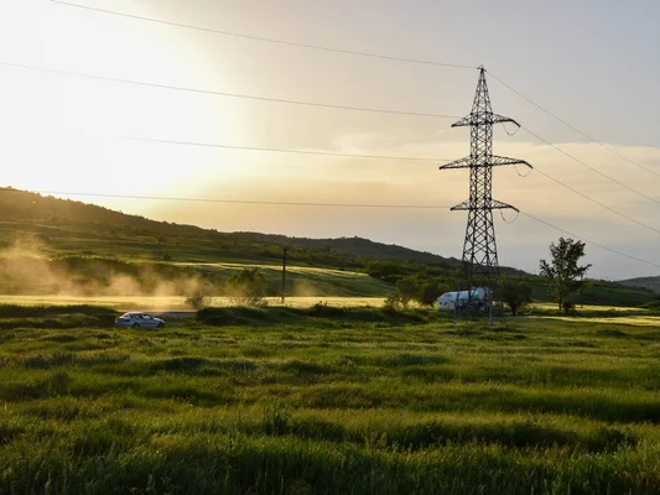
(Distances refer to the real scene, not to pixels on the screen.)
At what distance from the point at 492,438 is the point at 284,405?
5.18 m

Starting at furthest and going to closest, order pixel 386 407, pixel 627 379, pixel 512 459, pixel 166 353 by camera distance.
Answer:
1. pixel 166 353
2. pixel 627 379
3. pixel 386 407
4. pixel 512 459

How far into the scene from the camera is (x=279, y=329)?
49.4m

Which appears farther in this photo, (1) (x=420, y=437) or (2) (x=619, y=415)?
(2) (x=619, y=415)

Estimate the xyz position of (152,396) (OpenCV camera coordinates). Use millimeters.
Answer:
(-4726, 3987, 17054)

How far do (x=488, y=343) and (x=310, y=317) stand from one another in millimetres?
26693

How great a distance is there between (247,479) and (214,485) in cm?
82

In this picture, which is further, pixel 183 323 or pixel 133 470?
pixel 183 323

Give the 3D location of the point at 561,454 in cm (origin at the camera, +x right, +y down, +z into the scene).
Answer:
(379, 340, 1060)

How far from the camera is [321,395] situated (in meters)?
17.2

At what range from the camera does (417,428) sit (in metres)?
12.2

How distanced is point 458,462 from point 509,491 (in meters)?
1.26

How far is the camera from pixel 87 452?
872 cm

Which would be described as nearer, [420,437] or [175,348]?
[420,437]

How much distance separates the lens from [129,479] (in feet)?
23.4

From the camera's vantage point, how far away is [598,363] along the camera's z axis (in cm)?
2723

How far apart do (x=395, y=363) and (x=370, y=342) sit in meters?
13.1

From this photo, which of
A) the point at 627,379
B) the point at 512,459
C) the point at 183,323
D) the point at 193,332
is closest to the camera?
the point at 512,459

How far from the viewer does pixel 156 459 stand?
7716mm

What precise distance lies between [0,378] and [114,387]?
371cm

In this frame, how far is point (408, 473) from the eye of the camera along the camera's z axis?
324 inches

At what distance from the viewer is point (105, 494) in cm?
671

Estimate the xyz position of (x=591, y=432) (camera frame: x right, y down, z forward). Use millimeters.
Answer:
(5109, 3625, 12694)
